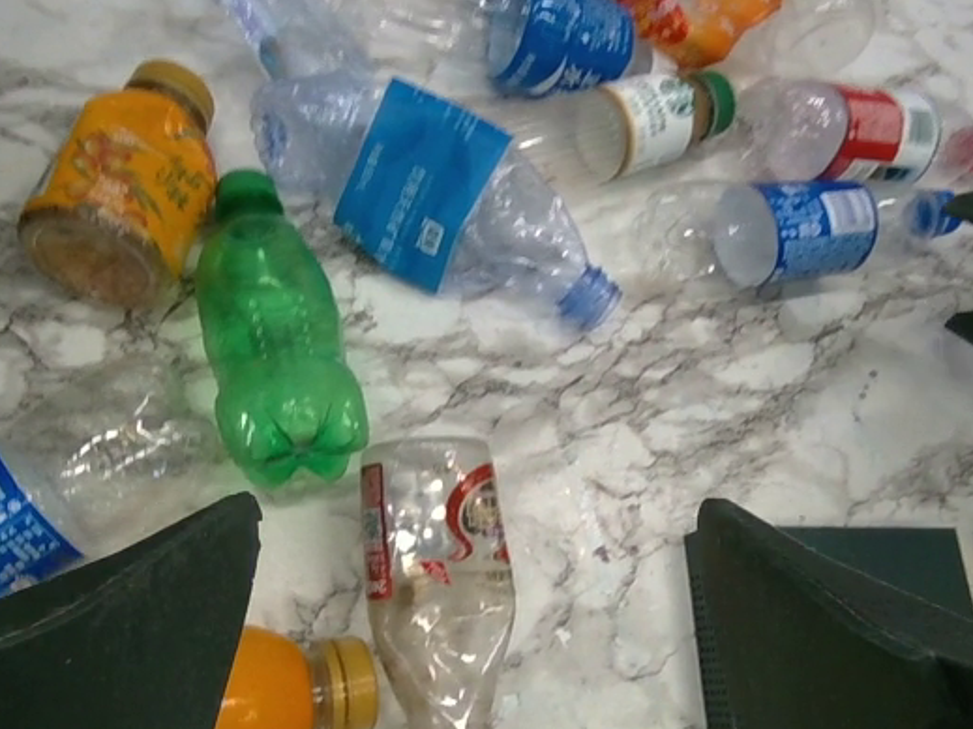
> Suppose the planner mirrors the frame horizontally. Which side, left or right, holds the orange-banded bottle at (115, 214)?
Right
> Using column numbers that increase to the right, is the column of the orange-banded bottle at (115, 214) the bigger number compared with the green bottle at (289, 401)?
No
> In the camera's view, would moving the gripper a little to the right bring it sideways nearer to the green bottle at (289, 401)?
No
